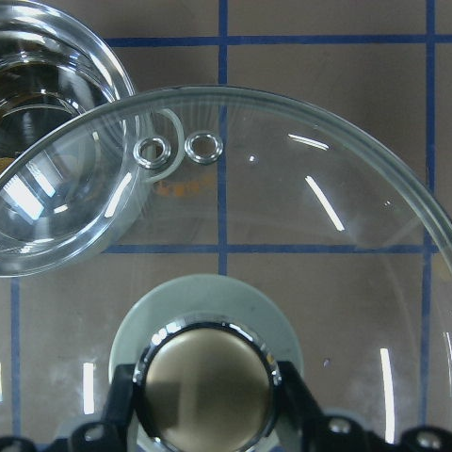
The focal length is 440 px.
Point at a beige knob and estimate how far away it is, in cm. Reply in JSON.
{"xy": [207, 390], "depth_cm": 13.6}
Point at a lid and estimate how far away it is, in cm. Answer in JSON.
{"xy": [326, 264], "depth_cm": 49.7}
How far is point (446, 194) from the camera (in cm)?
49.5
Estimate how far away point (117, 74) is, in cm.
37.4
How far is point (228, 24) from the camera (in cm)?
49.4
